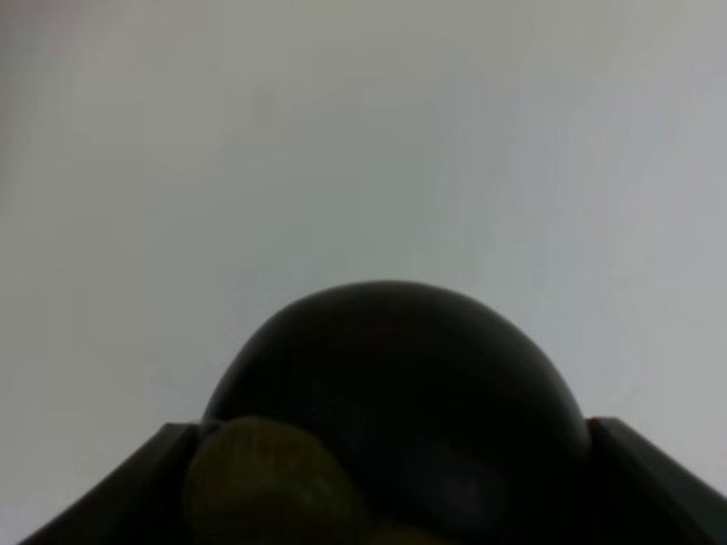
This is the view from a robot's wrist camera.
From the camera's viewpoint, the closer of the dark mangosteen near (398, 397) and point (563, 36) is the dark mangosteen near (398, 397).
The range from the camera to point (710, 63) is 228 millimeters.
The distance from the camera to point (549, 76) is 232 millimeters.
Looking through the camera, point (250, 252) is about 246 millimeters away.
